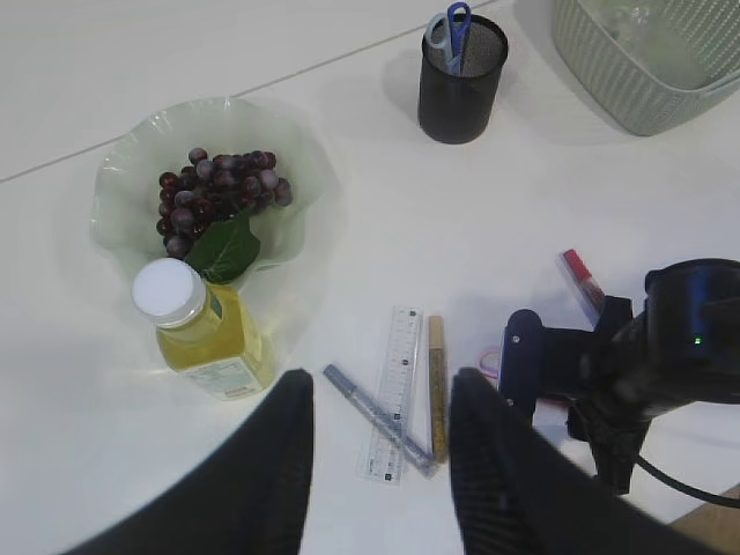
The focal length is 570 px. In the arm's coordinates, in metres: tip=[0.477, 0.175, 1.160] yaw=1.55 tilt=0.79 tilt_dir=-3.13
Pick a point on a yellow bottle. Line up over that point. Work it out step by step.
Yellow bottle: pixel (212, 343)
Where the gripper would land: (385, 486)
Gap right in the picture ~ -0.121 m
Gap up in the picture ~ 0.086 m
Picture right, in the arm's axes = (cos(yaw), sin(yaw)) = (cos(1.55), sin(1.55)) = (0.021, 1.000)
Picture up, in the arm's axes = (-sin(yaw), cos(yaw)) = (-1.000, 0.021)
Move = gap right * picture right + gap up * picture up = -0.121 * (0.021, 1.000) + 0.086 * (-1.000, 0.021) = (-0.089, -0.119) m
Target = tip + move = (0.477, 0.175) + (-0.089, -0.119) = (0.388, 0.056) m
Length of the move = sqrt((-0.089)**2 + (-0.119)**2) = 0.149 m
Lined up already (within 0.02 m)? 0.149 >= 0.02, so no
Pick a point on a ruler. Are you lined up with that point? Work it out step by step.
Ruler: pixel (384, 467)
Where the gripper would land: (385, 486)
Gap right in the picture ~ -0.001 m
Gap up in the picture ~ 0.015 m
Picture right, in the arm's axes = (cos(yaw), sin(yaw)) = (cos(1.55), sin(1.55)) = (0.021, 1.000)
Picture up, in the arm's axes = (-sin(yaw), cos(yaw)) = (-1.000, 0.021)
Move = gap right * picture right + gap up * picture up = -0.001 * (0.021, 1.000) + 0.015 * (-1.000, 0.021) = (-0.015, -0.001) m
Target = tip + move = (0.477, 0.175) + (-0.015, -0.001) = (0.462, 0.174) m
Length of the move = sqrt((-0.015)**2 + (-0.001)**2) = 0.015 m
Lined up (within 0.02 m)? 0.015 < 0.02, so yes
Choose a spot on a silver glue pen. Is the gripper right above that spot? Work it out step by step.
Silver glue pen: pixel (414, 453)
Where the gripper would land: (385, 486)
Gap right in the picture ~ 0.024 m
Gap up in the picture ~ 0.026 m
Picture right, in the arm's axes = (cos(yaw), sin(yaw)) = (cos(1.55), sin(1.55)) = (0.021, 1.000)
Picture up, in the arm's axes = (-sin(yaw), cos(yaw)) = (-1.000, 0.021)
Move = gap right * picture right + gap up * picture up = 0.024 * (0.021, 1.000) + 0.026 * (-1.000, 0.021) = (-0.025, 0.025) m
Target = tip + move = (0.477, 0.175) + (-0.025, 0.025) = (0.452, 0.200) m
Length of the move = sqrt((-0.025)**2 + 0.025**2) = 0.035 m
Lined up (within 0.02 m)? 0.035 >= 0.02, so no
